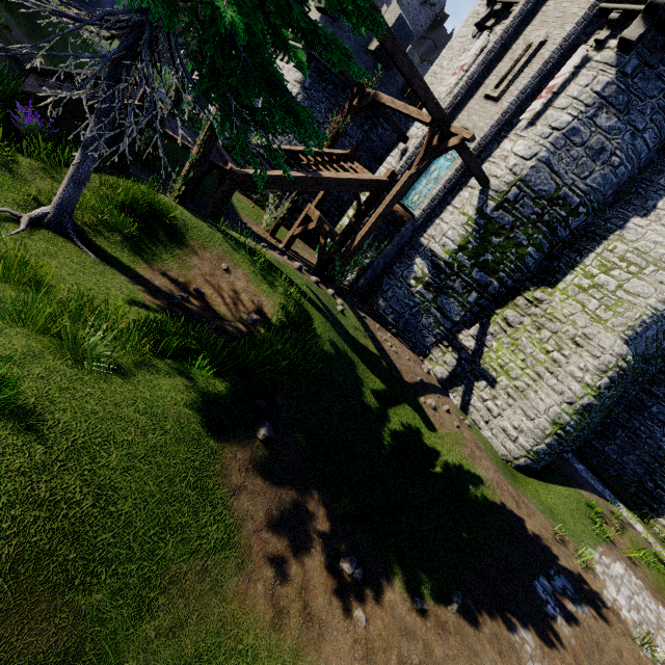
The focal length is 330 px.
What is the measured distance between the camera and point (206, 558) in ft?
12.4

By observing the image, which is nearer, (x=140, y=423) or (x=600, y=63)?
(x=140, y=423)

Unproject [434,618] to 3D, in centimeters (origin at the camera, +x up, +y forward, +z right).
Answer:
(-454, 528, 162)

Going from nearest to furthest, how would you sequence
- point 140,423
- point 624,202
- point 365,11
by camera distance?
point 140,423, point 365,11, point 624,202

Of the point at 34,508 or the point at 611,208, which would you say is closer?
the point at 34,508

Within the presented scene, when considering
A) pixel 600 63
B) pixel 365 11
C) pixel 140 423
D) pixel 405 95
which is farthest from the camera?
pixel 405 95

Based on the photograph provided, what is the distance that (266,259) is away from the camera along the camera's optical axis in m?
9.10

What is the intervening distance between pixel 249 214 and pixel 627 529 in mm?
21432

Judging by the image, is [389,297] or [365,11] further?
[389,297]

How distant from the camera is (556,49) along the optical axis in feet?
39.8

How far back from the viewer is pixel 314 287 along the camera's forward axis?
10.9m

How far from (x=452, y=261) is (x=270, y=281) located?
339 inches

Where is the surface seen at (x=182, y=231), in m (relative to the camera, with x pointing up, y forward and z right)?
(2.42, 7.94, -3.59)

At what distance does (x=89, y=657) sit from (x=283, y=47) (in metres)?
8.75

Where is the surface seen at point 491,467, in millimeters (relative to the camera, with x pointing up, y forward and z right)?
(-4154, 10266, 4924)

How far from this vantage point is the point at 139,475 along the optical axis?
3.63 meters

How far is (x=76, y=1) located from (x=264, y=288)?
51500 millimetres

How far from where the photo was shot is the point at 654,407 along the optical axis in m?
16.4

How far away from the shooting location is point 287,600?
13.9 feet

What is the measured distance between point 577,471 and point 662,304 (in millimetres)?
7662

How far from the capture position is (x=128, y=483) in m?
3.50

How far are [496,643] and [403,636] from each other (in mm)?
2151

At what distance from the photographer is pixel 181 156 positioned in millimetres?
17953
